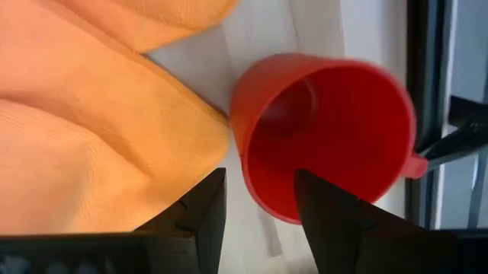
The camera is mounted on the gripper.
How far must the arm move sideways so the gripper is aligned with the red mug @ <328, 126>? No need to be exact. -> With respect to the gripper tips, the lateral displacement of the red mug @ <328, 126> is 5 centimetres to the right.
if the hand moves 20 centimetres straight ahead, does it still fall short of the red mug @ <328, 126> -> no
